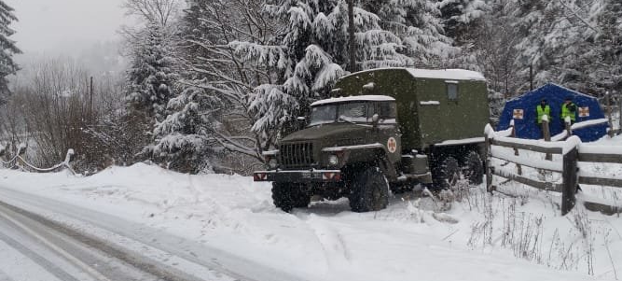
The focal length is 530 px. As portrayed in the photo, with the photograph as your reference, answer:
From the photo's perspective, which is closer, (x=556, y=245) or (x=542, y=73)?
(x=556, y=245)

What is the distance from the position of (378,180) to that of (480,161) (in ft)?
16.3

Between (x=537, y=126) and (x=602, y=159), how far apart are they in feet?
46.6

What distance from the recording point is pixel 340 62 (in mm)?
18066

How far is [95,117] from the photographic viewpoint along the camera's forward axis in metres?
26.2

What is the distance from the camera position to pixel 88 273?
5908 mm

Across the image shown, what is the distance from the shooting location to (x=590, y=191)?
365 inches

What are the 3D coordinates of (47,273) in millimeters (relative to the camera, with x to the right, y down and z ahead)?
(-3011, 1518, 5955)

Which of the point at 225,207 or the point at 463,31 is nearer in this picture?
the point at 225,207

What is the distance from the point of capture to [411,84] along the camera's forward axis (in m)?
11.7

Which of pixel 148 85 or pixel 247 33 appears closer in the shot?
pixel 247 33

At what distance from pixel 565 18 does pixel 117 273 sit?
29909 millimetres

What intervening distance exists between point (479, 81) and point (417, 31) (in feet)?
34.1

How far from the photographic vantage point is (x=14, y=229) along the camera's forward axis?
355 inches

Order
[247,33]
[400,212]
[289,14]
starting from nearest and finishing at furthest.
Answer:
[400,212] < [289,14] < [247,33]

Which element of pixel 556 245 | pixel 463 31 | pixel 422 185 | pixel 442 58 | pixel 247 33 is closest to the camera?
pixel 556 245

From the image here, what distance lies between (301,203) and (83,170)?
55.7ft

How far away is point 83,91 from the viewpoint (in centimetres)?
2963

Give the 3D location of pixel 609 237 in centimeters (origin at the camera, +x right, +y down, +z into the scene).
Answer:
(398, 128, 726)

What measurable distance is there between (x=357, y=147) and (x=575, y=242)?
3796 millimetres

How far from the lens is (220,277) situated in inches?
221

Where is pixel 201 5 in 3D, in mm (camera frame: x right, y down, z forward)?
(-4808, -5959, 22675)

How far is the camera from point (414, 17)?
2508 cm
